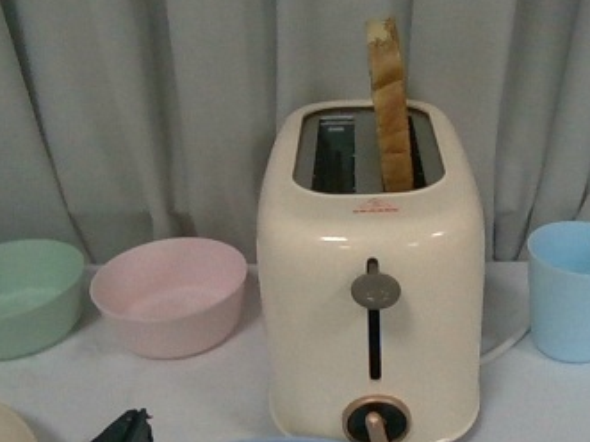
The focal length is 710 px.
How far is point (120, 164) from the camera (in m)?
0.568
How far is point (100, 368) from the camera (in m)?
0.516
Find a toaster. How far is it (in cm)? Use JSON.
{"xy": [371, 273], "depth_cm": 35.1}
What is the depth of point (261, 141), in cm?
54.7
